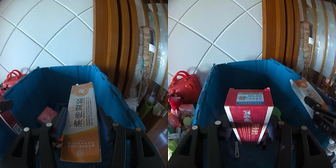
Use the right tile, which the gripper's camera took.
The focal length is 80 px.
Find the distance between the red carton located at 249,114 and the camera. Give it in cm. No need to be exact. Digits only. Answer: 7
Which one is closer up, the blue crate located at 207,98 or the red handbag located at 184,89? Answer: blue crate
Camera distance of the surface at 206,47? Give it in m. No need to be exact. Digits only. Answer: 0.51
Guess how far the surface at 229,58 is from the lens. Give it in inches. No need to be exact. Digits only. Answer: 26
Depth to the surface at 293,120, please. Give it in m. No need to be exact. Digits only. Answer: 0.34
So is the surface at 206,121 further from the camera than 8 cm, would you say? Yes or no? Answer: yes
